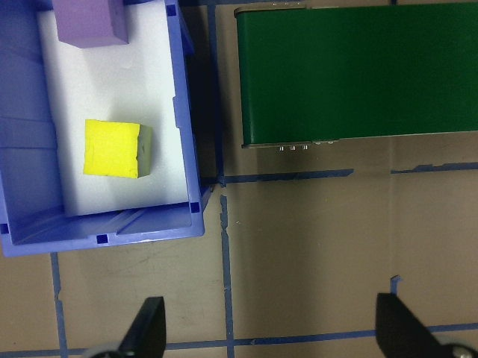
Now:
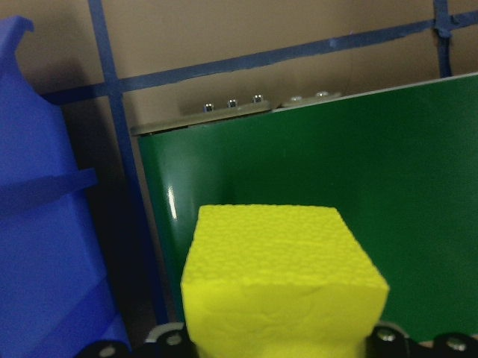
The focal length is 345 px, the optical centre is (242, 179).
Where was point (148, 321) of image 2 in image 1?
[209, 144]
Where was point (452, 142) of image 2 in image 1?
[388, 35]
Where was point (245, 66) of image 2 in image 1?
out of view
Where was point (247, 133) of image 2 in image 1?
[294, 17]
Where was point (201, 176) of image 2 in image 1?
[268, 36]
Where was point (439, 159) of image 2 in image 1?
[382, 42]
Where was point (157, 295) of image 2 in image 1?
[218, 128]
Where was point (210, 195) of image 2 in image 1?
[271, 46]
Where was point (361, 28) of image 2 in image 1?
out of view
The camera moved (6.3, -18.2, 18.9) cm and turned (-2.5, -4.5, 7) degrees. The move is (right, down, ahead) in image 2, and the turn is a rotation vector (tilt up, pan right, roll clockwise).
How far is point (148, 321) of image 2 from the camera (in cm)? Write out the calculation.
In image 1: (209, 144)
Lens distortion: small
With the camera's turn undone = (209, 144) rotated by (2.5, 4.5, -7) degrees = (231, 132)
Disparity in y = 132 - 321 = -189 px
Pixels from centre = 132 - 179 = -47 px
Depth = (focal length * move down - pixels from centre * move ahead) / disparity = (345 * (-18.2) - (-47) * 18.9) / (-189) = (-6279 - (-888.3)) / (-189) = -5390.7 / (-189) = 28.5 cm
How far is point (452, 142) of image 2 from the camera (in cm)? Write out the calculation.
In image 1: (388, 35)
Lens distortion: small
With the camera's turn undone = (388, 35) rotated by (2.5, 4.5, -7) degrees = (404, -8)
Disparity in y = -8 - 142 = -150 px
Pixels from centre = -8 - 179 = -187 px
Depth = (focal length * move down - pixels from centre * move ahead) / disparity = (345 * (-18.2) - (-187) * 18.9) / (-150) = (-6279 - (-3534.3)) / (-150) = -2744.7 / (-150) = 18.3 cm
